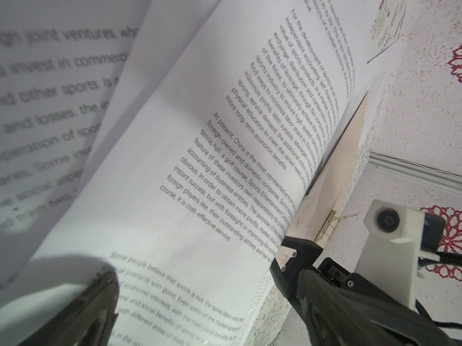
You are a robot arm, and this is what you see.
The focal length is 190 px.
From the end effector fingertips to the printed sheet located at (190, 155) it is 5.9cm.
